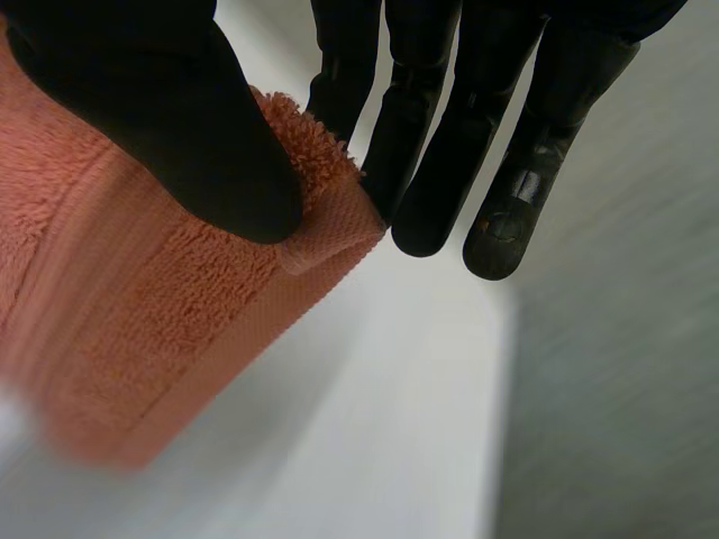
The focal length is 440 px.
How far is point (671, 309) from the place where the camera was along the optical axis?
0.65m

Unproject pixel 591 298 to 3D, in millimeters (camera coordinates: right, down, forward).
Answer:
(370, 51, 691)

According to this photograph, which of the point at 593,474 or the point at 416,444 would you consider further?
the point at 593,474

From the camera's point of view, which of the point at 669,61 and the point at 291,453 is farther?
the point at 669,61

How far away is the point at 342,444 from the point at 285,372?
0.06 meters

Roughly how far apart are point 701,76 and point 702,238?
0.21 metres

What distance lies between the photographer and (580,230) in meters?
0.65

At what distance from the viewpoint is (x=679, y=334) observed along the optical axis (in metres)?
0.66

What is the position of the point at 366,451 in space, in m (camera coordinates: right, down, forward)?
(0.008, 0.129, 0.305)

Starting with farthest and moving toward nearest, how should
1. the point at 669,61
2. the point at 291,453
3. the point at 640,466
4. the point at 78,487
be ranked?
1. the point at 640,466
2. the point at 669,61
3. the point at 291,453
4. the point at 78,487

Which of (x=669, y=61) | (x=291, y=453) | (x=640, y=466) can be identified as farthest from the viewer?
(x=640, y=466)

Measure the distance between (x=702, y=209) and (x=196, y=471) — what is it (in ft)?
2.20

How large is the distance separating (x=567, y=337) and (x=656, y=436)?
0.24 metres

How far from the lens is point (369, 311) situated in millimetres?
382

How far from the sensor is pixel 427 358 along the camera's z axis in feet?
1.33

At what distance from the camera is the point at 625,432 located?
0.78 metres

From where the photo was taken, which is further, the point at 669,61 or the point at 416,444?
the point at 669,61

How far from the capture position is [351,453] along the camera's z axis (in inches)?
11.64

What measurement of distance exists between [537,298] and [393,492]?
51.3 cm

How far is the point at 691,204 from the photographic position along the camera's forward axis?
58.0 cm

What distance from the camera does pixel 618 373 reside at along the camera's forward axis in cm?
72.9

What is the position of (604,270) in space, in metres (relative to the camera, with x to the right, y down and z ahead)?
(0.377, 0.006, 0.664)

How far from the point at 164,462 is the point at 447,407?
0.24m
